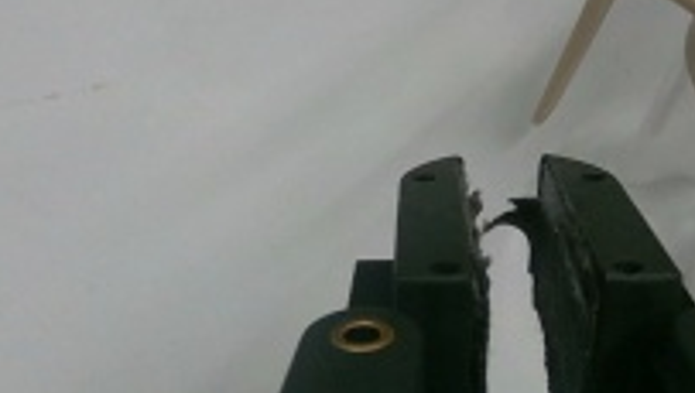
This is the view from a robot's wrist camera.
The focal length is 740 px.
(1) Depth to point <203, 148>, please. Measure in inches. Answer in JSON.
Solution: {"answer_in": 9.9}
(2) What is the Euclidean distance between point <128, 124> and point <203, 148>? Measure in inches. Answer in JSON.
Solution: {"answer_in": 1.0}
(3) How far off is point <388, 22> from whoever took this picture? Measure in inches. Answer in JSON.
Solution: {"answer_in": 11.7}
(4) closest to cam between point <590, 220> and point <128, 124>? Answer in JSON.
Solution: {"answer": "point <590, 220>"}
